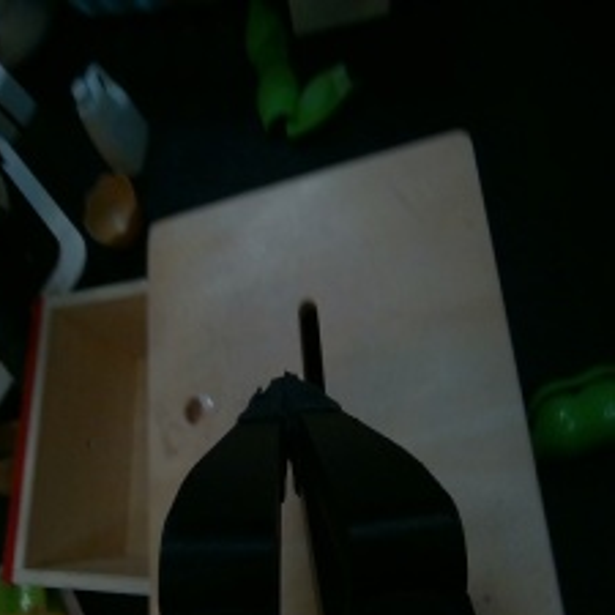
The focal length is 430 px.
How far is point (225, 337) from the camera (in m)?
0.19
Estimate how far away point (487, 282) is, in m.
0.16
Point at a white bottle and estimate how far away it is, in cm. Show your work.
Position in the image: (118, 129)
Edge pixels: (91, 135), (132, 107)
Apparent span = √((132 − 91)² + (135 − 107)²) = 50 px
True span ≈ 3.6 cm
Distance = focal length × true span / apparent span = 430 × 3.6 / 50 = 31.0 cm
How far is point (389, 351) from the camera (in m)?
0.17
